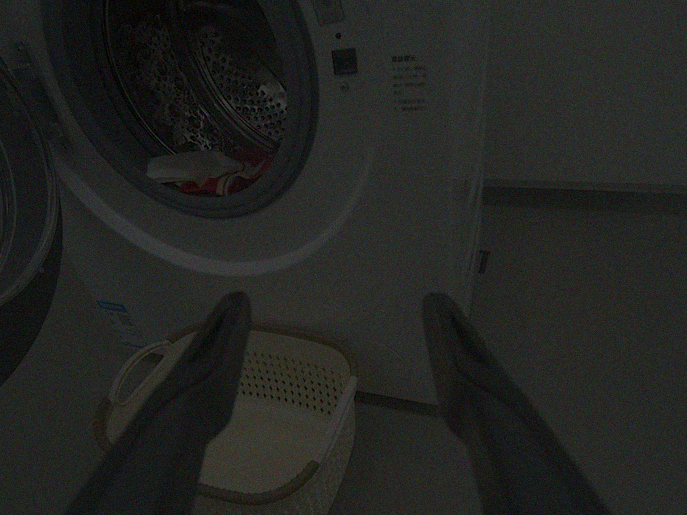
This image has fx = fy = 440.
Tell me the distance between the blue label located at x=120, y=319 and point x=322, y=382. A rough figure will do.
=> About 0.36 m.
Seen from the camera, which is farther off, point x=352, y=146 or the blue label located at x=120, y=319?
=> The blue label located at x=120, y=319.
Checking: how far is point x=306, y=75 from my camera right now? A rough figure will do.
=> About 0.42 m.
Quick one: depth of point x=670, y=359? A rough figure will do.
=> About 0.66 m.
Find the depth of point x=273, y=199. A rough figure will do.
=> About 0.51 m.
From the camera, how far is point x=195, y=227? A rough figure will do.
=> About 0.57 m.
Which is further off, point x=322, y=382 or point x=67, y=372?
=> Point x=67, y=372.
